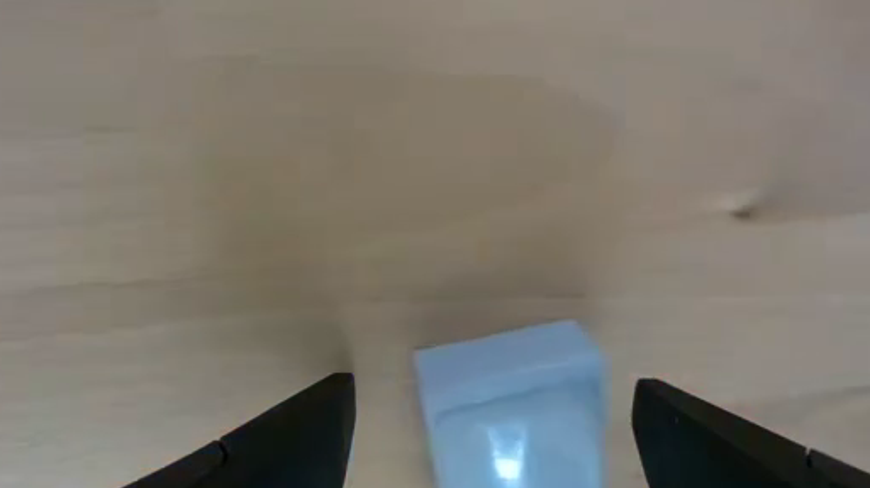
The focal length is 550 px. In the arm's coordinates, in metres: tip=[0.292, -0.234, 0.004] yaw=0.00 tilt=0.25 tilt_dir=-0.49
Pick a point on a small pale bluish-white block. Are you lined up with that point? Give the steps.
Small pale bluish-white block: at (513, 451)
Going straight down, the gripper lands at: (491, 399)
Offset right in the image ≈ 0.002 m
Offset up in the image ≈ -0.006 m
Image right, in the arm's axes = (cos(yaw), sin(yaw)) = (cos(0.00), sin(0.00)) = (1.000, 0.000)
Image up, in the arm's axes = (-sin(yaw), cos(yaw)) = (0.000, 1.000)
Move = offset right * image right + offset up * image up = 0.002 * (1.000, 0.000) + (-0.006) * (0.000, 1.000) = (0.002, -0.006) m
Goal = tip + move = (0.292, -0.234) + (0.002, -0.006) = (0.294, -0.240) m
Distance to move = sqrt(0.002^2 + (-0.006)^2) = 0.006 m
Lined up (within 0.02 m)? 0.006 < 0.02, so yes
